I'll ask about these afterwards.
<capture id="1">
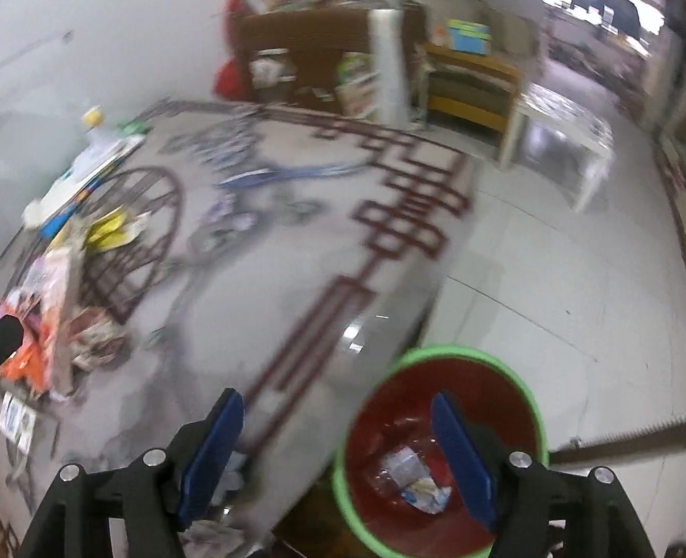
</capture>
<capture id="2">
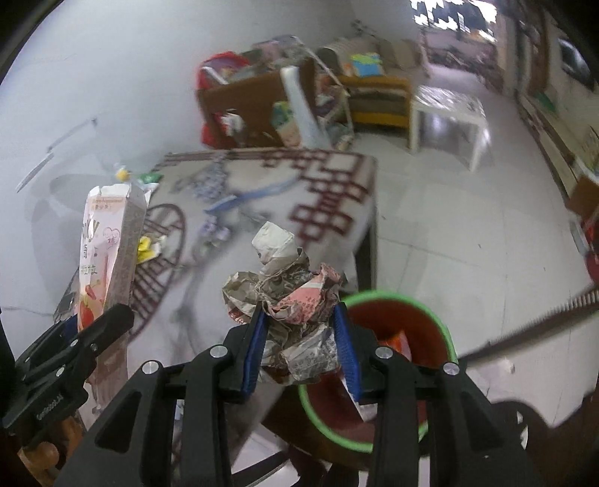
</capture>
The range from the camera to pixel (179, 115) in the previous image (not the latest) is 621 mm.
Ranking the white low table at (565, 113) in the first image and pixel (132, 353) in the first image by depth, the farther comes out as the white low table at (565, 113) in the first image.
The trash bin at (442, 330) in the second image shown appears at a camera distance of 288 mm.
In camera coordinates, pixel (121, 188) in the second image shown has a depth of 112 mm.
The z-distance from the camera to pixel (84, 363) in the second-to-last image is 244 mm.
